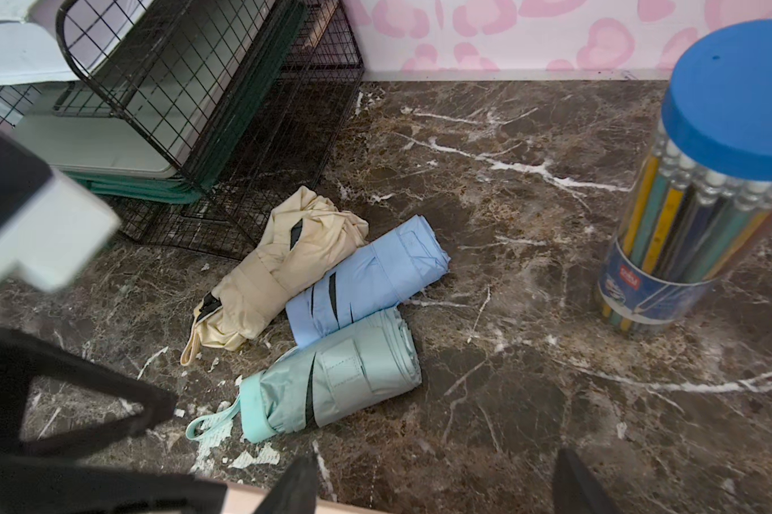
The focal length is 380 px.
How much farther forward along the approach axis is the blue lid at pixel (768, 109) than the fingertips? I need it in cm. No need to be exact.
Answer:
Approx. 9 centimeters
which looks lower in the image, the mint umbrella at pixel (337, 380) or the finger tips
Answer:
The finger tips
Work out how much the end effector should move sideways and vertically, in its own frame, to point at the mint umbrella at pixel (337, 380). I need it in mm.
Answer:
Left 68 millimeters and down 130 millimeters
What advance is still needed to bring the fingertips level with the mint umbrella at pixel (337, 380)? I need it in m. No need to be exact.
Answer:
Approx. 0.17 meters
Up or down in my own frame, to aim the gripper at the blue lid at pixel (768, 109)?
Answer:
Up
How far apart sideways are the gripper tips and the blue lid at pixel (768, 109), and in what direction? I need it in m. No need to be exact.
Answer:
Right 0.12 meters
